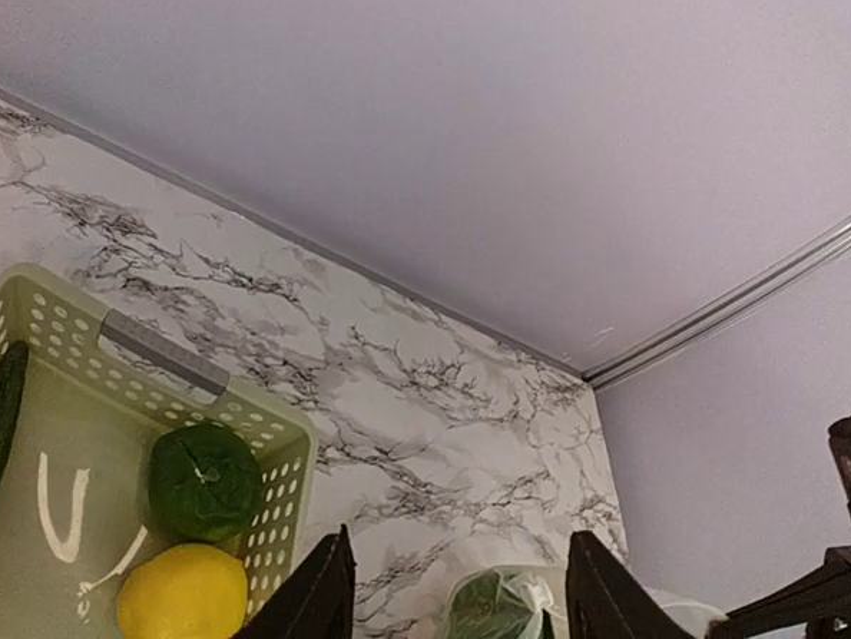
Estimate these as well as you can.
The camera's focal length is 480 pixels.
To centre the basket at (70,525) in a zoomed-in view, which direction should the image itself be dragged, right or left?
Right.
Is the basket at (70,525) most distant from the right or left edge of the photo?
Right.
